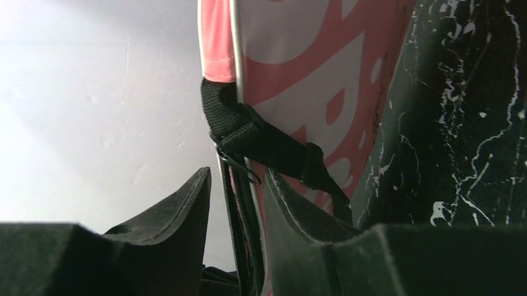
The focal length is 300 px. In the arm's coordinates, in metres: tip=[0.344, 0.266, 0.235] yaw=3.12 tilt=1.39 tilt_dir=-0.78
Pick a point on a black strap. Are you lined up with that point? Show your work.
Black strap: at (246, 137)
Where the gripper would land if lowered vertically: (296, 170)
Error right in the picture: about 0.018 m (measured parallel to the ground, though from here the point appears left of the landing spot)
Error up in the picture: about 0.020 m
Picture right, in the arm's axes = (cos(yaw), sin(yaw)) = (cos(3.12), sin(3.12)) = (-1.000, 0.022)
Picture up, in the arm's axes = (-sin(yaw), cos(yaw)) = (-0.022, -1.000)
Move = error right * picture right + error up * picture up = 0.018 * (-1.000, 0.022) + 0.020 * (-0.022, -1.000) = (-0.018, -0.020) m
New position = tip + move = (0.344, 0.266) + (-0.018, -0.020) = (0.326, 0.246) m
Length of the move = sqrt((-0.018)^2 + (-0.020)^2) = 0.027 m
Lined up (within 0.02 m)? 0.027 >= 0.02, so no
